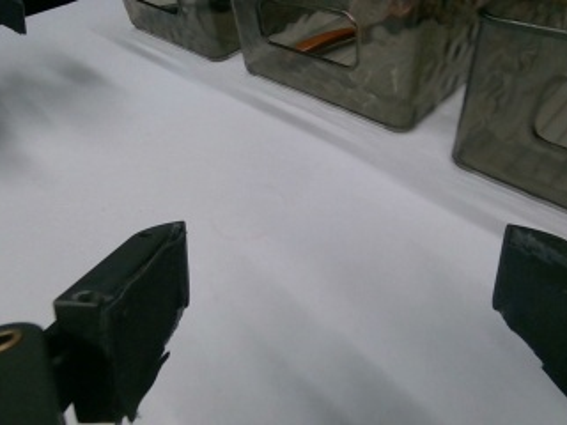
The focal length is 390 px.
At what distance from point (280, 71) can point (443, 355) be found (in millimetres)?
210

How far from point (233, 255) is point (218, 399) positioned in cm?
6.3

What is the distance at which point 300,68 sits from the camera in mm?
252

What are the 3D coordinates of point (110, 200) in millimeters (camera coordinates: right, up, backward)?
(-96, 6, -219)

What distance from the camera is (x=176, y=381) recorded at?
14.4 cm

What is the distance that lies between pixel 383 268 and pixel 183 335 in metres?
0.087

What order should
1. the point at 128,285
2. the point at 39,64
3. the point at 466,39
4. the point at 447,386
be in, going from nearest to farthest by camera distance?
the point at 128,285
the point at 447,386
the point at 466,39
the point at 39,64

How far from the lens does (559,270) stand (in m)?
0.074

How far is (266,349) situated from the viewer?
0.147 m

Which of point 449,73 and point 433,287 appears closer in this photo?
point 433,287

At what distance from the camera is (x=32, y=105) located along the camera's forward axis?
0.311m

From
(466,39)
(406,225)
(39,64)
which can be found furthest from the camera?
(39,64)

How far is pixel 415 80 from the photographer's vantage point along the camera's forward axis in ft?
0.672

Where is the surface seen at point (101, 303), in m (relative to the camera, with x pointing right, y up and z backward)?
(-0.028, -0.014, -0.062)

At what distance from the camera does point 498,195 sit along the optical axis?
18.0cm

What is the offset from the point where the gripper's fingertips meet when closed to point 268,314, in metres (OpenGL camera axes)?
(-0.020, -0.033, -0.045)

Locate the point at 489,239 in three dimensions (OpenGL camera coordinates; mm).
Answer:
(91, -12, -164)

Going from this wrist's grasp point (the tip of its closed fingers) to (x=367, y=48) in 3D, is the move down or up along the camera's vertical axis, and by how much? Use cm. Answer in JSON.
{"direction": "up", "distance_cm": 9.8}

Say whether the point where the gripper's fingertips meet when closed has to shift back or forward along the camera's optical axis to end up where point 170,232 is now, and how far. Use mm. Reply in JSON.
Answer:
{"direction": "back", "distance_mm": 24}

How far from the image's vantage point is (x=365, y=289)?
0.517 feet

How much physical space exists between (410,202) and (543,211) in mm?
59

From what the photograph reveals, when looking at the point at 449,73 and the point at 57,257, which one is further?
the point at 449,73

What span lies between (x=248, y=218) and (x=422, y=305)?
0.300 feet

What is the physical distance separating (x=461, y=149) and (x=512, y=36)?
6.0 centimetres

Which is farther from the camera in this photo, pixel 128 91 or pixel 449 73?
pixel 128 91

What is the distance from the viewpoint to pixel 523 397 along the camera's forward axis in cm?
12.1

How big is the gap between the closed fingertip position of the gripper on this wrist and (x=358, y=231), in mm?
70
